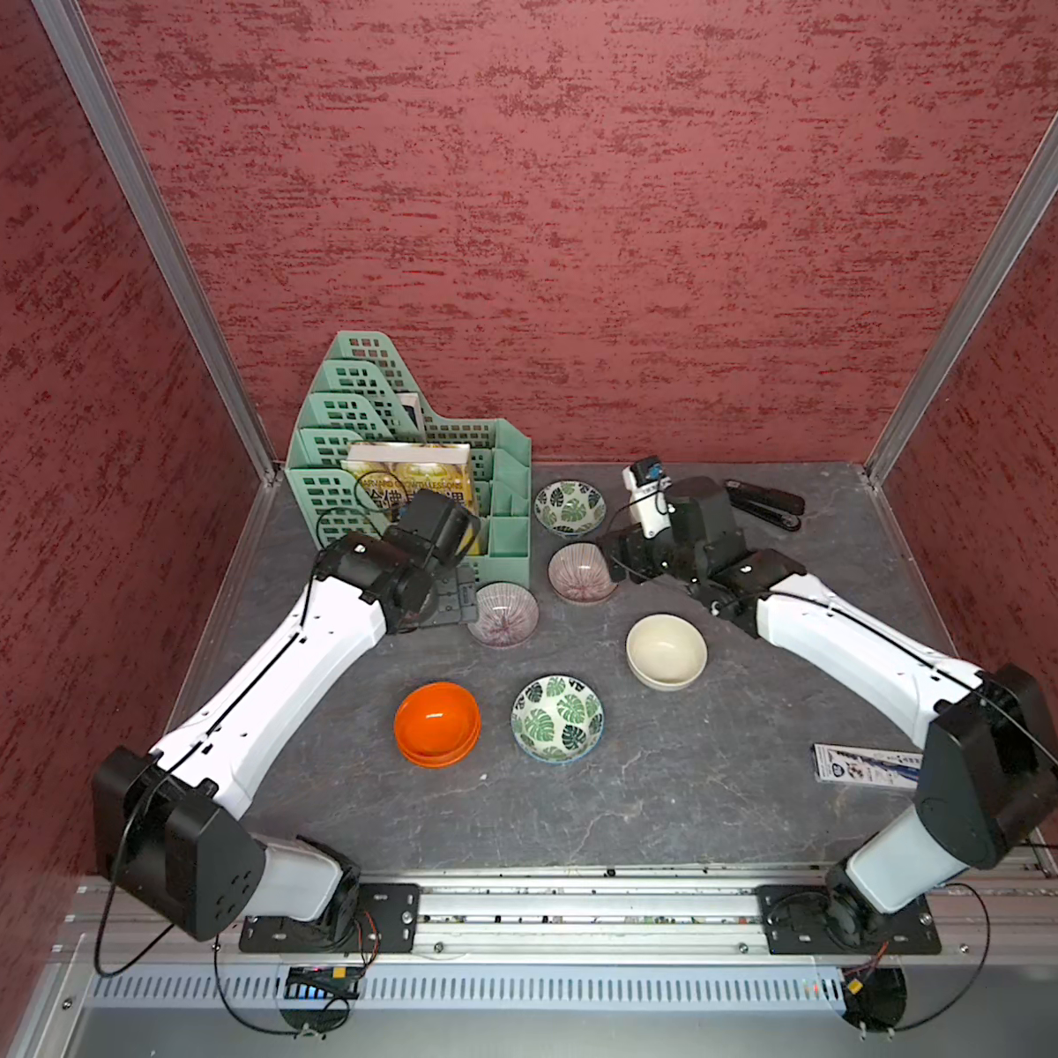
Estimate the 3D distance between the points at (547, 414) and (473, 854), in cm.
73.5
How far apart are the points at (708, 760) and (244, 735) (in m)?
0.644
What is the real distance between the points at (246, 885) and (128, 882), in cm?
7.5
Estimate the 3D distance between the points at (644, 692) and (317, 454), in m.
0.589
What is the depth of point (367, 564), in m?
0.542
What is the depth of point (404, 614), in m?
0.564
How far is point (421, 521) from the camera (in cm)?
61.6
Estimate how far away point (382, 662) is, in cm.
97.4
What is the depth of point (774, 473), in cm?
123.2
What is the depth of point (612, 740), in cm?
89.7
